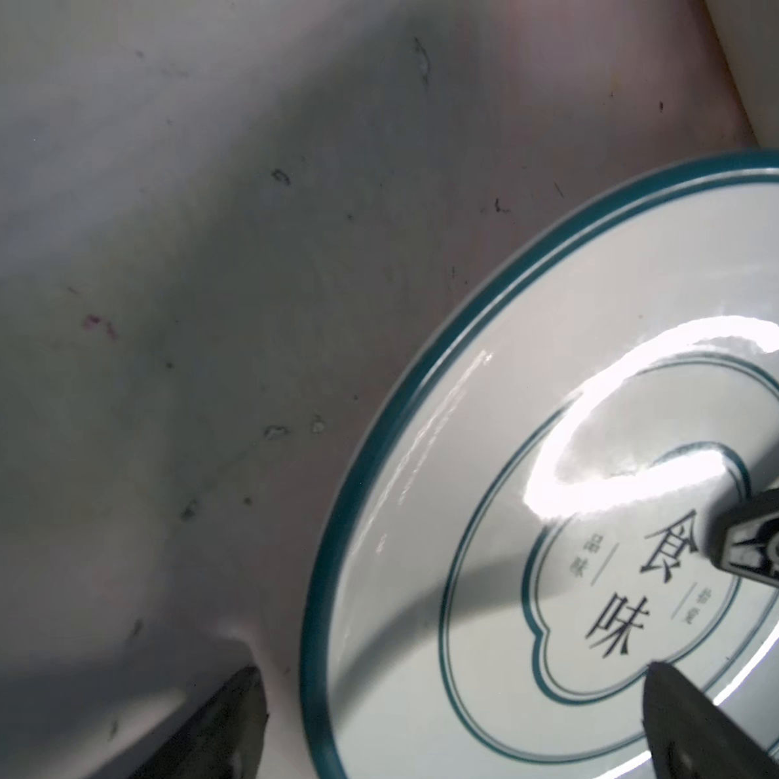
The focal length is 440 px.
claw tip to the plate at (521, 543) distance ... 2.9 cm
